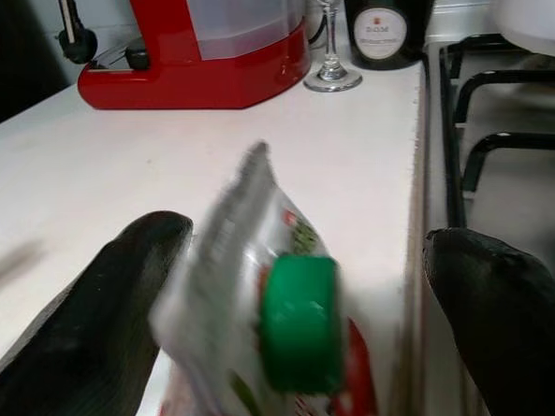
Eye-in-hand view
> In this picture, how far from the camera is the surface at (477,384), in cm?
Estimated at 8.0cm.
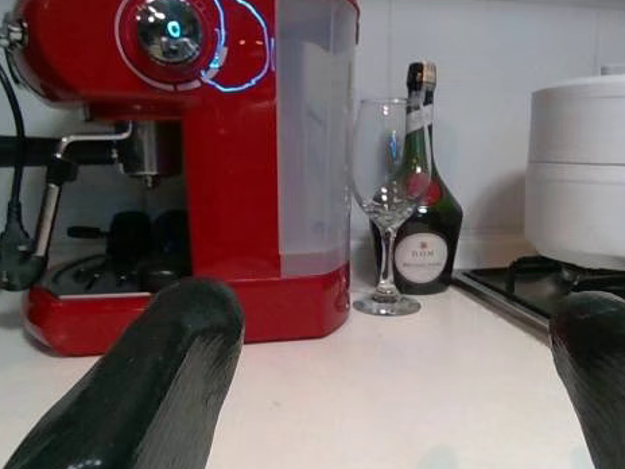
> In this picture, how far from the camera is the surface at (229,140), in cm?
Estimated at 40.7cm.
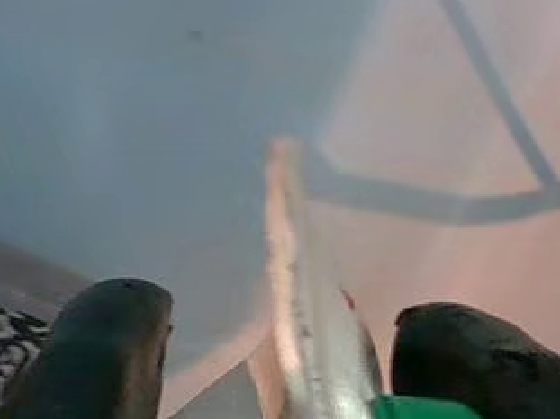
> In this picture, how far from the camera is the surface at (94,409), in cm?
Estimated at 6.5cm.
